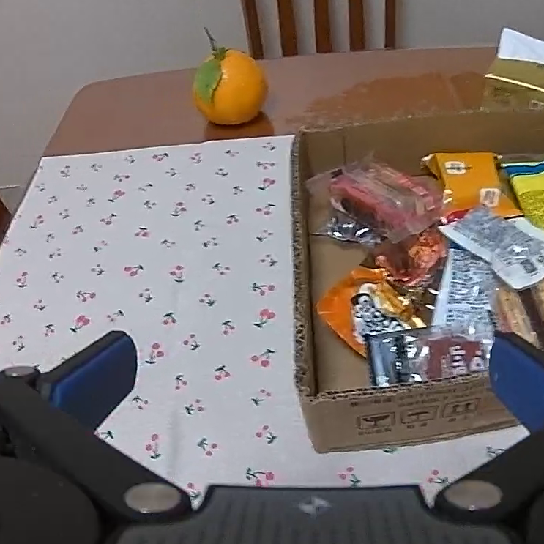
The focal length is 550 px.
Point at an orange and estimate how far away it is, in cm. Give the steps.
Position in the image: (228, 84)
Opposite edges: (219, 124), (239, 50)
Size in pixels = sqrt((239 - 219)^2 + (124 - 50)^2) = 77 px
Physical size ≈ 8.1 cm
Depth = focal length * physical size / size in pixels = 550 * 8.1 / 77 = 57.9 cm
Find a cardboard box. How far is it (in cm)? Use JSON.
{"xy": [516, 84], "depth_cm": 51.5}
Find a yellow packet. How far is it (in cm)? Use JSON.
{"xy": [471, 183], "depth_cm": 42.9}
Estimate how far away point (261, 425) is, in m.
0.333
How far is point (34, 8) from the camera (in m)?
1.223
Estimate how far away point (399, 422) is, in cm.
28.9
